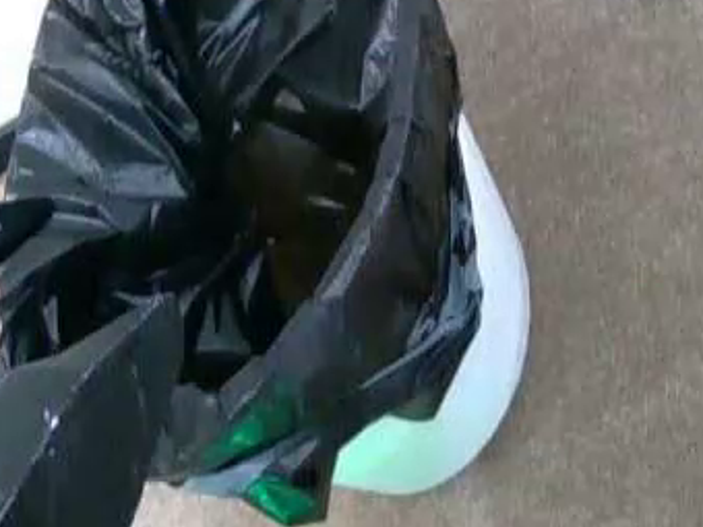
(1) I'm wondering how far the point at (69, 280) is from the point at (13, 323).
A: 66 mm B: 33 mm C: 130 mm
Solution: B
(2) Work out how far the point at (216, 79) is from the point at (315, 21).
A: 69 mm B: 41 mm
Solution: A
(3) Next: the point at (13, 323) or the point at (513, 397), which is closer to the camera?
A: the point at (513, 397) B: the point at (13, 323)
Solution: B
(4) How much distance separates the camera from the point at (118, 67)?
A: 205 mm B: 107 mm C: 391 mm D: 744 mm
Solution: C
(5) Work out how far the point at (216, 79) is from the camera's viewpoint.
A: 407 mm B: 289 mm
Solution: A
